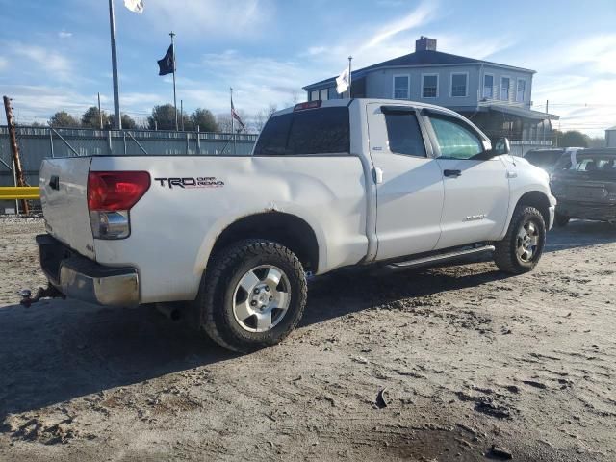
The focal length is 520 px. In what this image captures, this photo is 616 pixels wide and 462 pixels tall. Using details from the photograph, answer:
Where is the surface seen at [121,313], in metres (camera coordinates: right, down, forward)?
(-1.82, 0.80, 5.04)

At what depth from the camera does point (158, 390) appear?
3459 mm

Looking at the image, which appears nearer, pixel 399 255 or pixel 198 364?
pixel 198 364

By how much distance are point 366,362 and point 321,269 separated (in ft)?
2.99

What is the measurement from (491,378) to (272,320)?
1.69 m

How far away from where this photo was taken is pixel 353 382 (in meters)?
3.54

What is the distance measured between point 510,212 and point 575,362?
266 centimetres

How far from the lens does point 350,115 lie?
191 inches

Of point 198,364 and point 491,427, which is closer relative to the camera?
point 491,427

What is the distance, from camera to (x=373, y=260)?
15.8 feet

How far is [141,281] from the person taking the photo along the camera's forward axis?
3.45 m

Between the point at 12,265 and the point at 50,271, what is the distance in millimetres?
3448

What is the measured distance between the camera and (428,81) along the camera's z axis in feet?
115

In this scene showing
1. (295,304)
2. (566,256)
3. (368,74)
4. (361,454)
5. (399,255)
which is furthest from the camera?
(368,74)

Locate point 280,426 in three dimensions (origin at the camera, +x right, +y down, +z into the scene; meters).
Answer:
(-0.16, 1.14, 3.00)

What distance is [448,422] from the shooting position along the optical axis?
3.02 meters

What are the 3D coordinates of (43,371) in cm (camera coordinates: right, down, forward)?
(-191, 101, 373)

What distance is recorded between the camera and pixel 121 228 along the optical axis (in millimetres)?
3340

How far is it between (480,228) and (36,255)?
20.8 ft

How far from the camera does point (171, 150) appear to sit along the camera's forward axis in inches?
739

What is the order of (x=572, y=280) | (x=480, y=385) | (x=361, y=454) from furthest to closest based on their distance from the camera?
(x=572, y=280), (x=480, y=385), (x=361, y=454)

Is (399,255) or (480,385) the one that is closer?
(480,385)

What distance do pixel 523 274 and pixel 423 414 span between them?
13.6 ft
